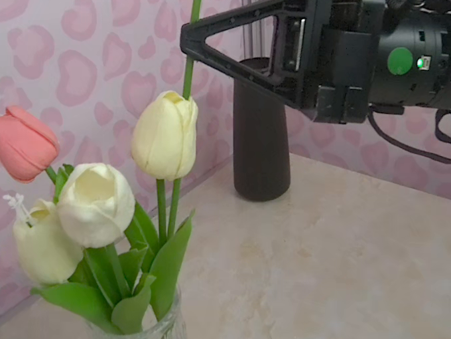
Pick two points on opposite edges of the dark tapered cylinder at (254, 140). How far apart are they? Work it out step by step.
True span ≈ 8.9 cm
Opposite edges: (233, 140), (288, 140)
Apparent span = 288 − 233 = 55 px
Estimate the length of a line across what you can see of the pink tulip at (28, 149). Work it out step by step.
True span ≈ 4.3 cm
Opposite edges: (1, 115), (44, 169)
Apparent span = √((44 − 1)² + (169 − 115)²) = 69 px
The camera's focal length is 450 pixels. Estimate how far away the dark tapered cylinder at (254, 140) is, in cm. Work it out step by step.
Distance from the camera = focal length × true span ÷ apparent span = 450 × 8.9 ÷ 55 = 72.8 cm
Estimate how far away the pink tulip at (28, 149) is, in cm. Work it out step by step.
Distance from the camera = focal length × true span ÷ apparent span = 450 × 4.3 ÷ 69 = 28.0 cm
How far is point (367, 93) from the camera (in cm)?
23.8
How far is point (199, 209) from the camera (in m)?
0.749
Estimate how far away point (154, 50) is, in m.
0.730
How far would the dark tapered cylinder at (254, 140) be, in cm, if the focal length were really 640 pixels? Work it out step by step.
Distance from the camera = focal length × true span ÷ apparent span = 640 × 8.9 ÷ 55 = 103.6 cm
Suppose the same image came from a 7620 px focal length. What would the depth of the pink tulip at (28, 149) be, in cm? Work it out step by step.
Distance from the camera = focal length × true span ÷ apparent span = 7620 × 4.3 ÷ 69 = 474.9 cm
